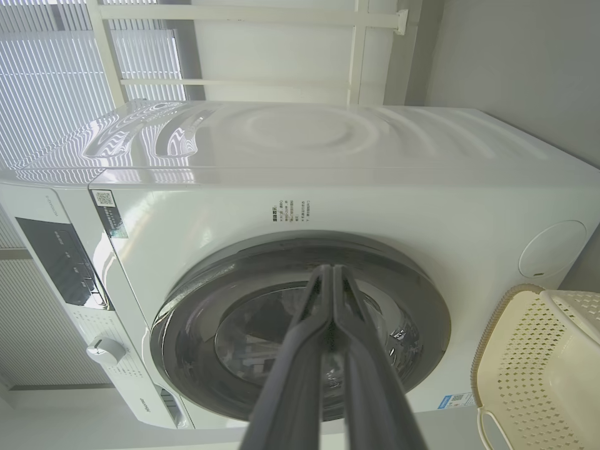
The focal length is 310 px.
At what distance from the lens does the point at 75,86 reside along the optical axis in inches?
47.03

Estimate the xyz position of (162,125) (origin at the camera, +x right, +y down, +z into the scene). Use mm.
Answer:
(-232, -166, 549)

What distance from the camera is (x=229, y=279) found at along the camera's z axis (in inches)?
15.30

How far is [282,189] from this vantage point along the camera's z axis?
0.375 meters

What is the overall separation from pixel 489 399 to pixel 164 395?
0.633m

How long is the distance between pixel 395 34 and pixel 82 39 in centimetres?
109.4

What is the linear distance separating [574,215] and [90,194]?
2.051 ft

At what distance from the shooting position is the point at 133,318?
0.483m

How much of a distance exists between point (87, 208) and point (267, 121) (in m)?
0.320

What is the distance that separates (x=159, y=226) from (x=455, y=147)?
457 mm

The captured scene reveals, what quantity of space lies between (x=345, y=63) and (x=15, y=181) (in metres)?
1.088

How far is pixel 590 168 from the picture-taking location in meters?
0.442

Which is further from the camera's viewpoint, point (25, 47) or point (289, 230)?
point (25, 47)

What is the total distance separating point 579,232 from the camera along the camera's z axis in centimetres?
40.9

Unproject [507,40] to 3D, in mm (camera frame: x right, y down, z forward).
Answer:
(466, -416, 677)

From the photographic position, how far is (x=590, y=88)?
46.8 cm

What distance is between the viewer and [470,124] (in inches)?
24.33

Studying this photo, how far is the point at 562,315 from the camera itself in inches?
14.31

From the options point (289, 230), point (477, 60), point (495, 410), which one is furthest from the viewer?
point (477, 60)

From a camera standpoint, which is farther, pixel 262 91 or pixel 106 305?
pixel 262 91

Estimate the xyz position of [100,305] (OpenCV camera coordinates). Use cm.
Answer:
(-30.3, 12.4, 47.6)

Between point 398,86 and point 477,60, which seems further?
point 398,86

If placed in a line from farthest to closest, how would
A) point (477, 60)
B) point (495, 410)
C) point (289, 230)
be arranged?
point (477, 60) > point (495, 410) > point (289, 230)
